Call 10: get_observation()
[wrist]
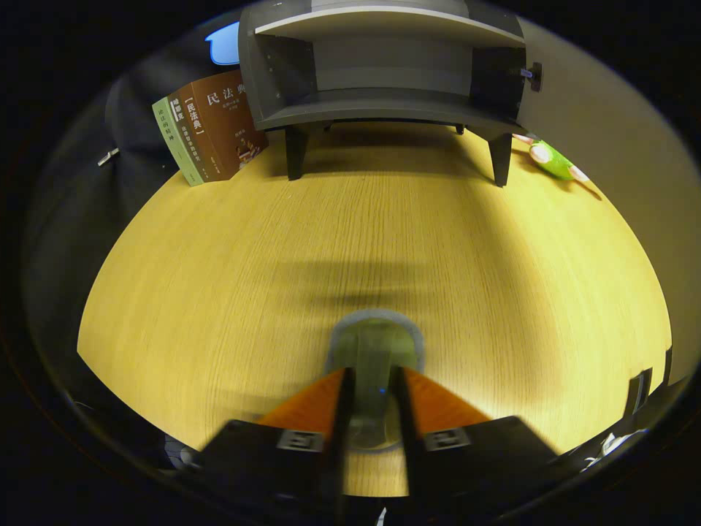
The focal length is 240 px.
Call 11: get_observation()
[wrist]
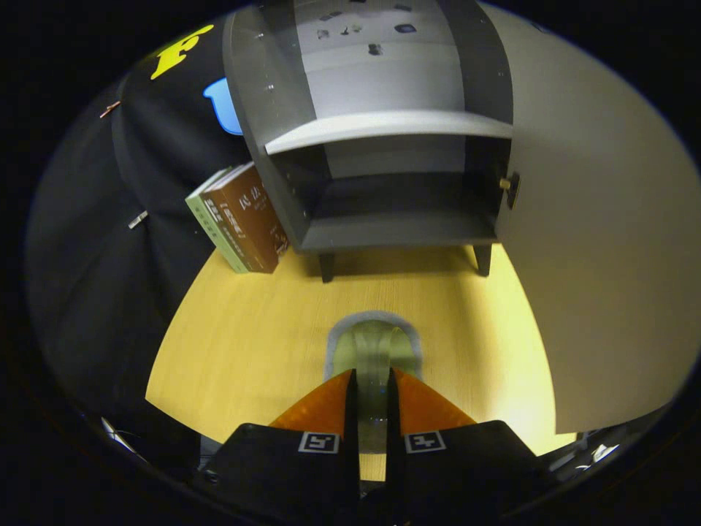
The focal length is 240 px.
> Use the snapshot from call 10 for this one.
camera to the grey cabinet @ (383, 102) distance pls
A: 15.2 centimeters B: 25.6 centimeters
B
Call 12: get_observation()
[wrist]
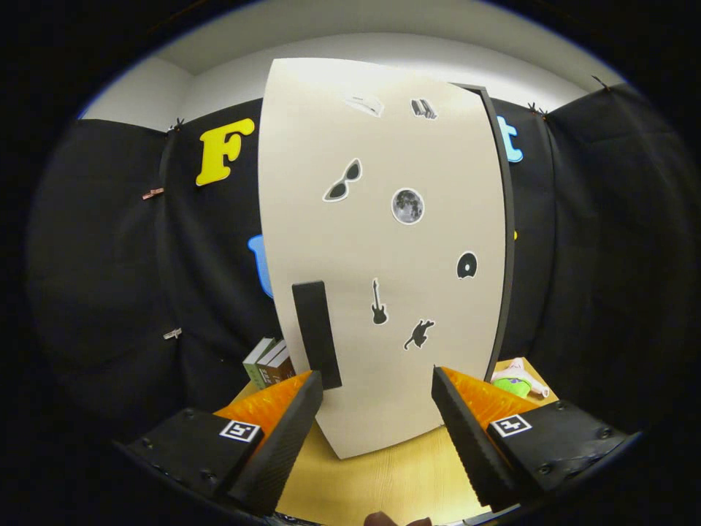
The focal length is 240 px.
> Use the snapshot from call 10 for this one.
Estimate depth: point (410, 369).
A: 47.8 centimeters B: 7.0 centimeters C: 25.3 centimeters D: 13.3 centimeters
D
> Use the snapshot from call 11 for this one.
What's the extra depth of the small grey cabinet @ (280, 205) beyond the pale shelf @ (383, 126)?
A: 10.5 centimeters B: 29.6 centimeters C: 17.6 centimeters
A
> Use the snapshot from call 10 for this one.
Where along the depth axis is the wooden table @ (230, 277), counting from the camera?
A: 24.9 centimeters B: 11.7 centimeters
A
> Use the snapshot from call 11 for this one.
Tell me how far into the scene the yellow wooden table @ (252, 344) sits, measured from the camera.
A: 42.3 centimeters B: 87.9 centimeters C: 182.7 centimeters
A
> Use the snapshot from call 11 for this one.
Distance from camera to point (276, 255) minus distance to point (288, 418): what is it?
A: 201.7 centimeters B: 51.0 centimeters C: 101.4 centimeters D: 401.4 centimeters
B
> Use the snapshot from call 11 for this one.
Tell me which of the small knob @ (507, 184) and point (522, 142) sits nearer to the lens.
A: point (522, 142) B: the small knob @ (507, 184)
A
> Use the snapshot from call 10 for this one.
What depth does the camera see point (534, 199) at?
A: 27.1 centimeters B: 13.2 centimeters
A
